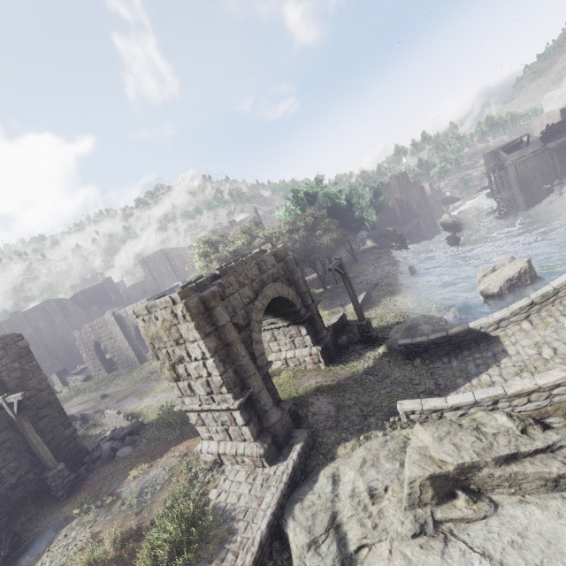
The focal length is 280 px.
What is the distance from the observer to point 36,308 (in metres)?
46.4

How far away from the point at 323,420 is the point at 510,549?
18.5ft

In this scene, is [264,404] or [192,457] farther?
[192,457]

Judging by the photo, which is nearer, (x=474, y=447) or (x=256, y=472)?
(x=474, y=447)

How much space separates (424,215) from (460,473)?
274 ft

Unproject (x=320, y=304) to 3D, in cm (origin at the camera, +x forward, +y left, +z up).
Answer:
(2420, -321, -185)

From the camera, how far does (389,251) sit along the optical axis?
42.3 m

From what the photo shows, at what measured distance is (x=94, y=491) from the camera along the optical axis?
11023 mm

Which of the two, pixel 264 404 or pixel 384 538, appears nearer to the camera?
pixel 384 538

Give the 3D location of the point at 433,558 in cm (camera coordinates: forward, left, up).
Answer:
(581, -309, -565)

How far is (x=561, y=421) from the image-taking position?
710 cm

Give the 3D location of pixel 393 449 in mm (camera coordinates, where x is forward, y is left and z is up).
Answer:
(8109, -3155, -4777)

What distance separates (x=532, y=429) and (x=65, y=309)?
60.2m

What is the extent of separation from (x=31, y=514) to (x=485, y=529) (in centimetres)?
1551

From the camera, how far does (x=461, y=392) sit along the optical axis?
9047mm

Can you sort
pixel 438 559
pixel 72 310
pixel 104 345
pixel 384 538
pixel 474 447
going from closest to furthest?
pixel 438 559, pixel 384 538, pixel 474 447, pixel 104 345, pixel 72 310

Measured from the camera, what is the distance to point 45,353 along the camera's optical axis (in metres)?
46.2

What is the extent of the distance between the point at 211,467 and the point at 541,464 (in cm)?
920

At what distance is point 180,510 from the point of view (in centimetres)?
825

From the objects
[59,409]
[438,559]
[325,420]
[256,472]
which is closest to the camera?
[438,559]

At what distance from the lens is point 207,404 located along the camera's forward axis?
918 cm

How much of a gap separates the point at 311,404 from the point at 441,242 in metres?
38.7

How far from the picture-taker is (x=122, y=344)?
28000mm
